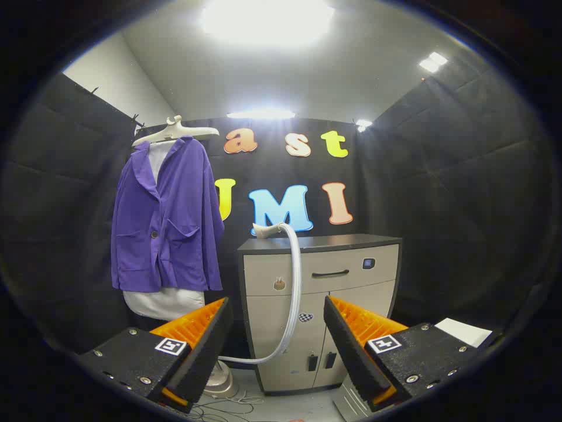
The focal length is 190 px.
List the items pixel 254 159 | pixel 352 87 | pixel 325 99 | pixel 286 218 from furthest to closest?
pixel 325 99 > pixel 352 87 > pixel 254 159 > pixel 286 218

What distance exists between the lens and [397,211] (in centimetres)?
96.2

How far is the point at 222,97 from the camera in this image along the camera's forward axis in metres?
2.526

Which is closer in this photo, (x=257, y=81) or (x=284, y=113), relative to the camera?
(x=257, y=81)

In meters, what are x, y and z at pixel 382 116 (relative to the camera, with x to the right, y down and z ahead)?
(0.708, -0.764, 1.047)

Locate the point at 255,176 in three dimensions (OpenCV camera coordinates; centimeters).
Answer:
(-15.5, -24.7, 115.6)

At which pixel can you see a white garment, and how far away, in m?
[163,301], 0.433 m

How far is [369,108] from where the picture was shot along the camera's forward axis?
263.6 cm

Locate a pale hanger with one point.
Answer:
[176, 130]

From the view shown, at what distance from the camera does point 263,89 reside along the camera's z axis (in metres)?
2.389

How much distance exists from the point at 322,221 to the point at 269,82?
2554 mm

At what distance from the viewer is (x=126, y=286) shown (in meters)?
0.422

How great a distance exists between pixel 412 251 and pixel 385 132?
874 millimetres

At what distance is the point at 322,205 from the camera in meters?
1.114

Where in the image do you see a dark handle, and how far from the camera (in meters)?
(332,274), 0.511 meters

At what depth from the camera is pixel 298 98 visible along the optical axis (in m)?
2.611

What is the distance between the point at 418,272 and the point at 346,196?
674 millimetres

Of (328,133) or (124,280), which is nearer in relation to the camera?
(124,280)

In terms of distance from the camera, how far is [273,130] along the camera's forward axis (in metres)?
1.277

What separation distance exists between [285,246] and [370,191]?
85.1 cm
